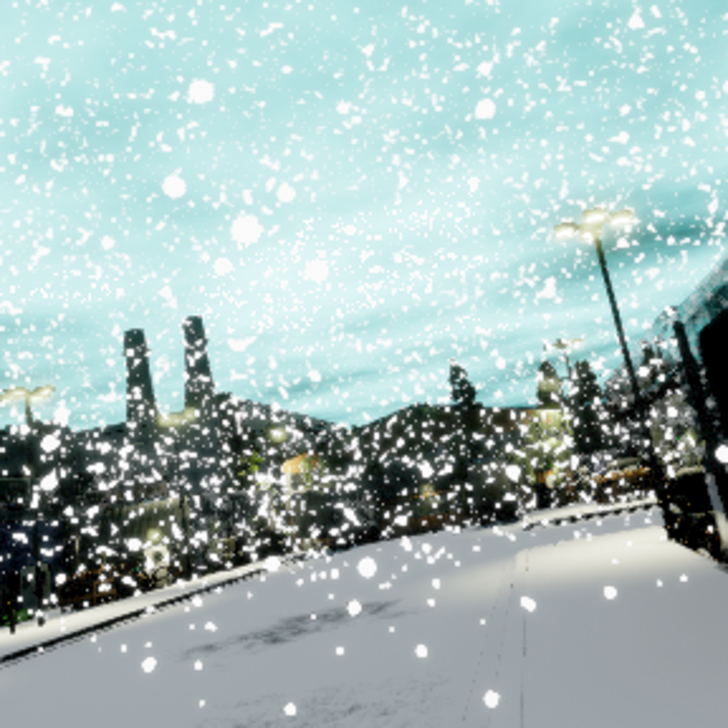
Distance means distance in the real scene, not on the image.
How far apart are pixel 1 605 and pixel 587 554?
3414cm

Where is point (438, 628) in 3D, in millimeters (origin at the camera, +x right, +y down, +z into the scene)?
(1583, 5301, 17308)

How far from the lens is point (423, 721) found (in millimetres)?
10442

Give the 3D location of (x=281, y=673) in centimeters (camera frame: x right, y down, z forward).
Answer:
(-146, 553, 1549)

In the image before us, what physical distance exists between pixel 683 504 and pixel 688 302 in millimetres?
7206

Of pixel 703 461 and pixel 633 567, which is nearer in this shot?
pixel 703 461

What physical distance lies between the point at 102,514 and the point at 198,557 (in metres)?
6.85

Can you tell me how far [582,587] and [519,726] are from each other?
9427 mm

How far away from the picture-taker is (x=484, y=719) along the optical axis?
9770 mm

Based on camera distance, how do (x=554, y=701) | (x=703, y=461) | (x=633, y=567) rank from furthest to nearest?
(x=633, y=567)
(x=703, y=461)
(x=554, y=701)

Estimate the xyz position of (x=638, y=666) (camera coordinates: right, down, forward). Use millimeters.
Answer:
(3304, 3525, 10038)

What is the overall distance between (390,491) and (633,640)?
58.6m

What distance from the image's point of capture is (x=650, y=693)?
346 inches

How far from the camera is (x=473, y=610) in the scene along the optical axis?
18857mm

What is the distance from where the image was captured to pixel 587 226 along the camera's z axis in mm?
25532

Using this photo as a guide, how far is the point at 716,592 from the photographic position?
1385cm

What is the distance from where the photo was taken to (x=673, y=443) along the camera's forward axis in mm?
59227

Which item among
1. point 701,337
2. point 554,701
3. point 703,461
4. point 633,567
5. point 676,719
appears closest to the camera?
point 676,719

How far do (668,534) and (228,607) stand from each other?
51.9 ft

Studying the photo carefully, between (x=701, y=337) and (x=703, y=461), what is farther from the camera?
(x=703, y=461)

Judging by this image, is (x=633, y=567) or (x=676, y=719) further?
(x=633, y=567)

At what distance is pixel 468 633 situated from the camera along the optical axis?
52.7 feet

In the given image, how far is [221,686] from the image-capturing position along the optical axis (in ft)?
50.4
